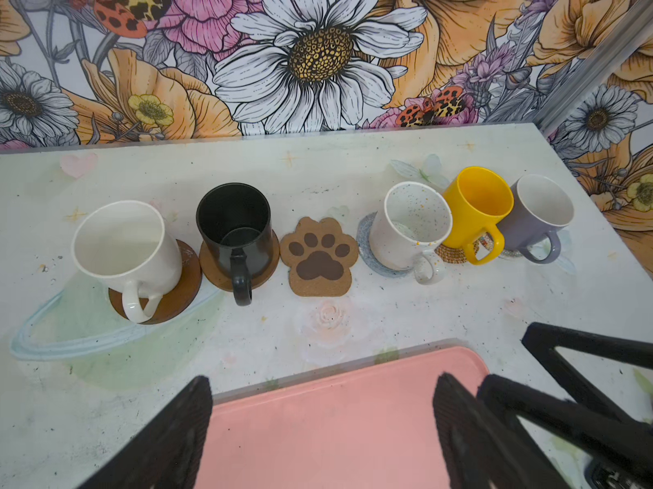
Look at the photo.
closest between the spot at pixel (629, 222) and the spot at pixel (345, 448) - the spot at pixel (345, 448)
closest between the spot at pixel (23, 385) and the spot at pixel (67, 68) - the spot at pixel (23, 385)
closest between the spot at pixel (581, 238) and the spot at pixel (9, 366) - the spot at pixel (9, 366)
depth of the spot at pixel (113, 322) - 34.0cm
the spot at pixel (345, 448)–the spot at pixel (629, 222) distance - 67.6cm
